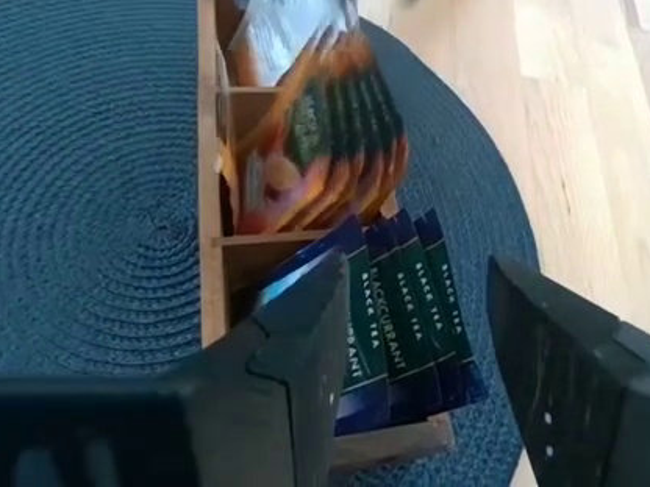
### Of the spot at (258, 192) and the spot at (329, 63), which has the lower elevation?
spot at (258, 192)

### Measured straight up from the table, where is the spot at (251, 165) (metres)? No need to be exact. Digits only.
0.05

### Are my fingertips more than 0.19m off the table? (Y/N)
N

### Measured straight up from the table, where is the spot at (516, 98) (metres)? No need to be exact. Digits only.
0.00

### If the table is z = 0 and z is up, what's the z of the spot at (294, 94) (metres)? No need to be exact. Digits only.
0.08

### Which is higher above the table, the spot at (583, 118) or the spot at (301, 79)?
spot at (301, 79)

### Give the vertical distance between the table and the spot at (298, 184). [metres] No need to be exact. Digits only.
0.06

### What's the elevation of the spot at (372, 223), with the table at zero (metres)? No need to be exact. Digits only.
0.07

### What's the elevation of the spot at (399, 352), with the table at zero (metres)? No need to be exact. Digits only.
0.07

